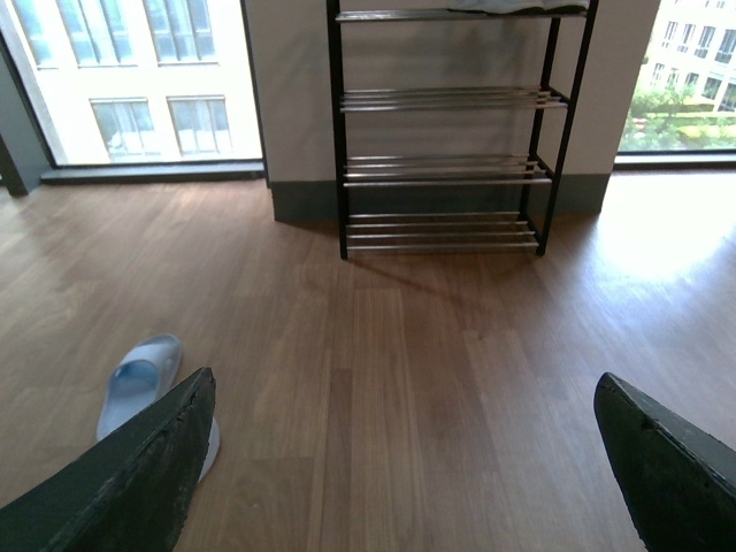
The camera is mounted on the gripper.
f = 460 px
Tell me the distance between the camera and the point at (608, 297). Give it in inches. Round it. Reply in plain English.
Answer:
Relative to the camera, the point at (608, 297) sits at a depth of 39 inches.
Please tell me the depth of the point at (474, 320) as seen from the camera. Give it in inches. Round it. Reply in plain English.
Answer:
In camera coordinates, the point at (474, 320) has a depth of 37 inches.
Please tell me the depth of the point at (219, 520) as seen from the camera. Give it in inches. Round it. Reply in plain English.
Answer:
From the lens, the point at (219, 520) is about 23 inches away.
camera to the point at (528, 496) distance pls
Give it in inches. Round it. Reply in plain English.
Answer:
The point at (528, 496) has a depth from the camera of 24 inches.
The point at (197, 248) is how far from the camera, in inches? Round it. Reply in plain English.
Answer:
The distance from the camera to the point at (197, 248) comes out to 47 inches.
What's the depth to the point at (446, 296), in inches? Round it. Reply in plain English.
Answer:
The distance from the camera to the point at (446, 296) comes out to 40 inches.
